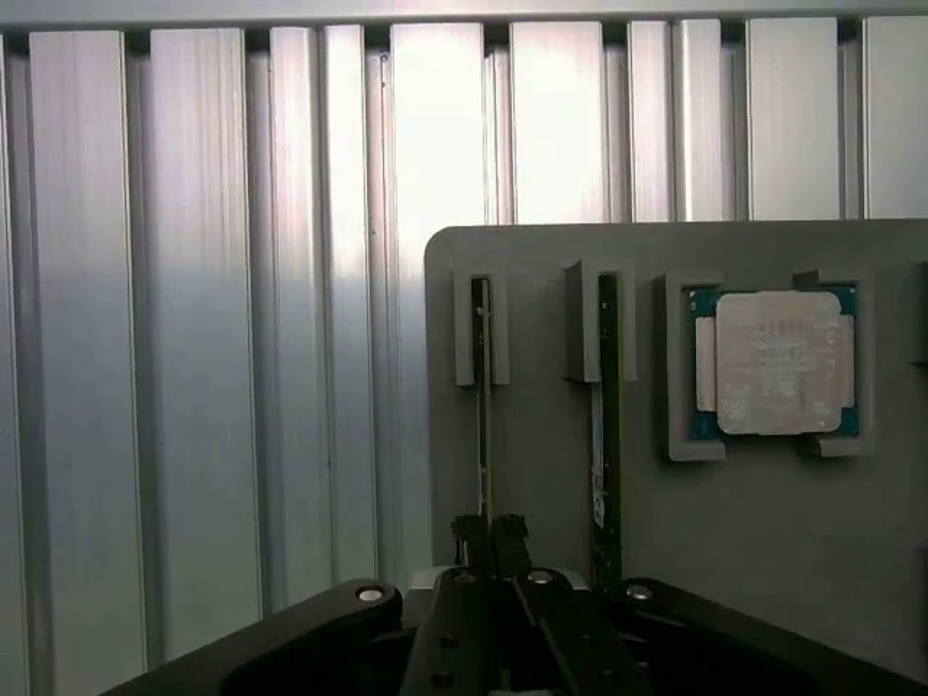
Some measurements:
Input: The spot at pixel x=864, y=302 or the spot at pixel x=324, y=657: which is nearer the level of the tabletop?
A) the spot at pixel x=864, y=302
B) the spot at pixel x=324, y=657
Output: A
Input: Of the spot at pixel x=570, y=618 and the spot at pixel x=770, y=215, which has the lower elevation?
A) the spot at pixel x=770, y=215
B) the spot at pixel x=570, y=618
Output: A
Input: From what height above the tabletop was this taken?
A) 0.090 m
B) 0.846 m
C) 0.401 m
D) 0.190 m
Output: D
